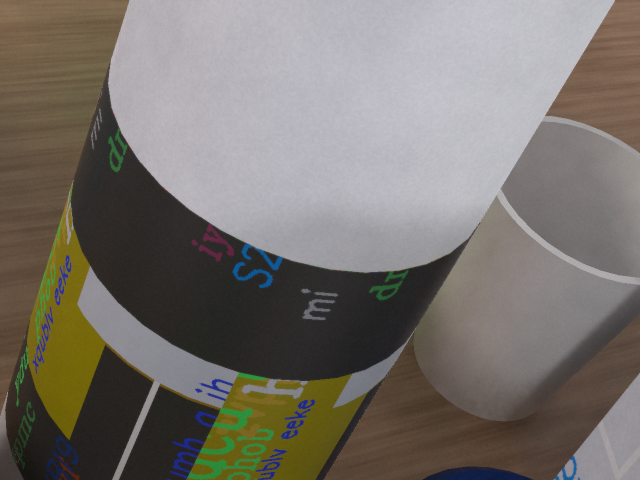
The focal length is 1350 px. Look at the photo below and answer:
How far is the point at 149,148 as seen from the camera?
0.27 meters

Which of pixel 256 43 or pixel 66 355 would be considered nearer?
pixel 256 43

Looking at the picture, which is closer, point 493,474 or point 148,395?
point 148,395

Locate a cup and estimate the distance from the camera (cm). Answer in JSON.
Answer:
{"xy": [532, 290], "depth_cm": 42.1}

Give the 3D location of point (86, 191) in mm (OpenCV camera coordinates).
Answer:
(-50, -10, 292)

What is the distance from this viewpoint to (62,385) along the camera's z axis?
0.32 meters

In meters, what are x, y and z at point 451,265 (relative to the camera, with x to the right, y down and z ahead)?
(0.028, 0.006, 0.293)

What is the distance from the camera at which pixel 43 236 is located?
460 mm

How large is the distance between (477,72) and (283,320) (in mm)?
71

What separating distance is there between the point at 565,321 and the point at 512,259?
0.090 feet

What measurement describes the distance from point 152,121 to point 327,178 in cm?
3.8

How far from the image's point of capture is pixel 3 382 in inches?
16.26

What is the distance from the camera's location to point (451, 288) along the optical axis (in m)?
0.45

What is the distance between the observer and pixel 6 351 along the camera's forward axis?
422mm

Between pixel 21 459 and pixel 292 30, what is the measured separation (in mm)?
161

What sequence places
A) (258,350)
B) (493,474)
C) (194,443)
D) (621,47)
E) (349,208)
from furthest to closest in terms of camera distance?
(621,47) > (493,474) > (194,443) > (258,350) > (349,208)

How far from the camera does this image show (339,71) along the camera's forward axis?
233 millimetres

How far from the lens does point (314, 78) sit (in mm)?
236
